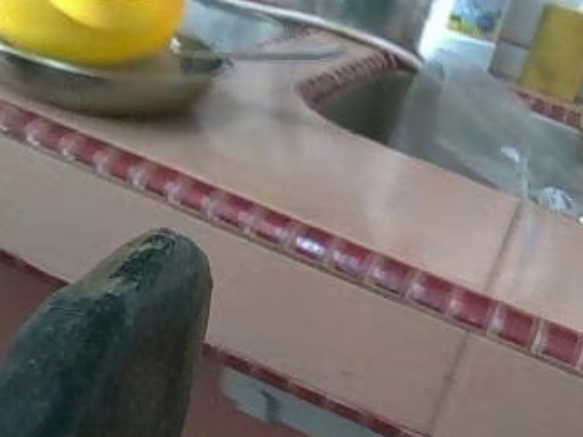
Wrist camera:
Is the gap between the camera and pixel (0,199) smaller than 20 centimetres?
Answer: No.
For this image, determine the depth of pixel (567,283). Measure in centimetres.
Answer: 34.2 centimetres.
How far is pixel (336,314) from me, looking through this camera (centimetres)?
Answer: 32.3 centimetres.
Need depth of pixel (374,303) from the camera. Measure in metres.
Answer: 0.313 metres.
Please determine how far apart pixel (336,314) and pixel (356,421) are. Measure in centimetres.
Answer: 5.7 centimetres.
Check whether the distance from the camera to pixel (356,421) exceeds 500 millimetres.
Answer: No.
